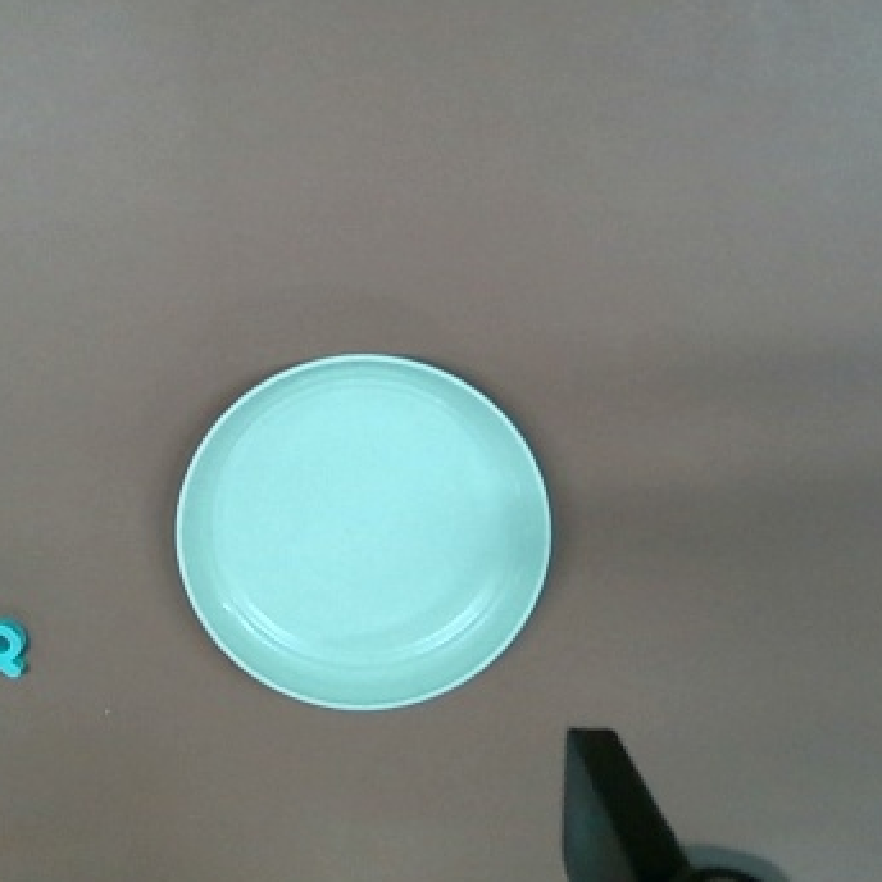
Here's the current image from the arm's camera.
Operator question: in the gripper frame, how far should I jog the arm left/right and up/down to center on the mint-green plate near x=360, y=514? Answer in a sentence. To center the mint-green plate near x=360, y=514 on the tool axis, the gripper moves 2.1 centimeters right and 5.3 centimeters down.
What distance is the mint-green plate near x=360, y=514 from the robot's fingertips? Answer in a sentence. The straight-line distance between the gripper tips and the mint-green plate is 38.2 centimeters.
